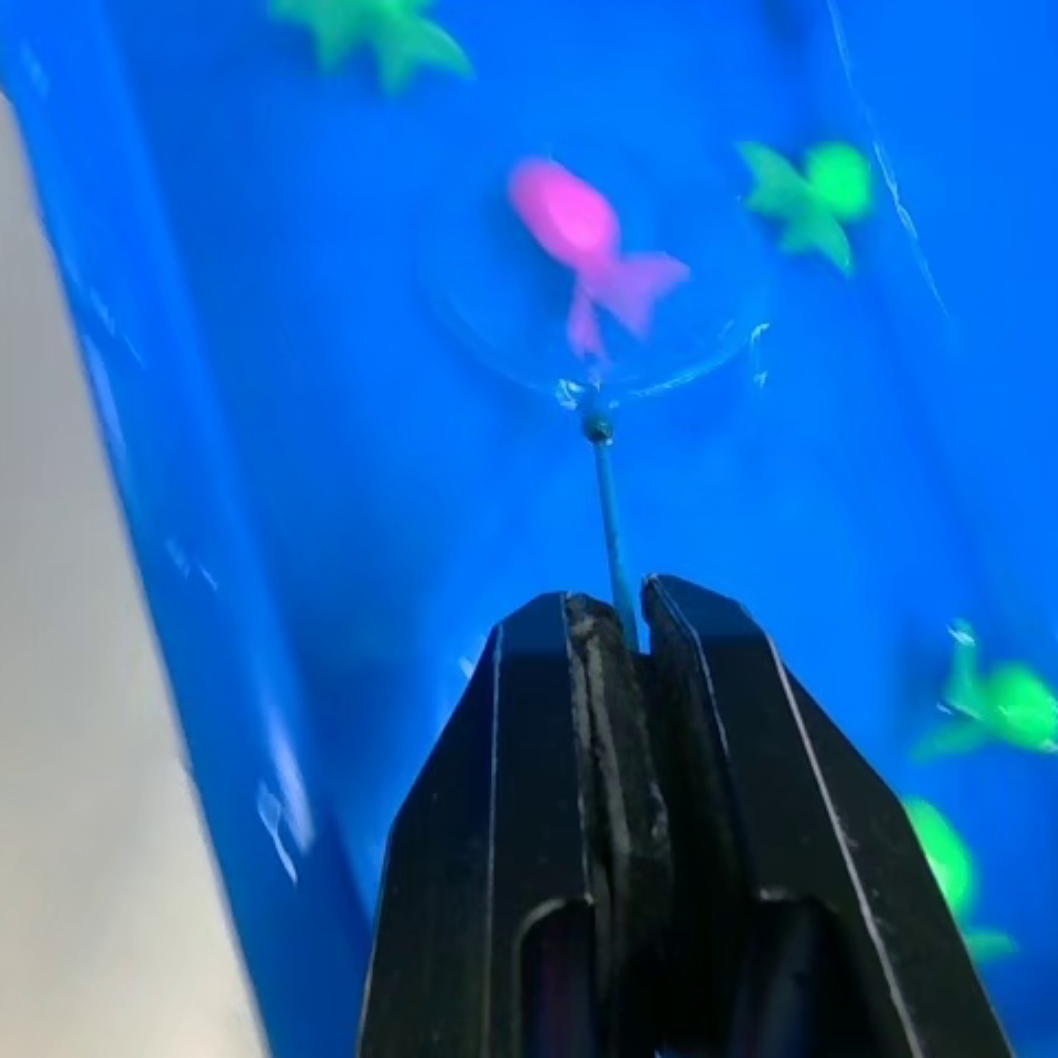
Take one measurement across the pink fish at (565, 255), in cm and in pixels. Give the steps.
Physical size ≈ 3.1 cm
Edges: (518, 215), (649, 326)
Size in pixels = √((649 - 518)² + (326 - 215)²) = 172 px
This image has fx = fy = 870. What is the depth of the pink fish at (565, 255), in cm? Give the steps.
Distance = focal length × physical size / size in pixels = 870 × 3.1 / 172 = 15.7 cm
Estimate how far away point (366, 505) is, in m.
0.14
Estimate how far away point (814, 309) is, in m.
0.18
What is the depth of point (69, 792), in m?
0.12
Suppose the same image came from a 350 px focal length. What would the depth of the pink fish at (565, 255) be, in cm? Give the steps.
Distance = focal length × physical size / size in pixels = 350 × 3.1 / 172 = 6.3 cm
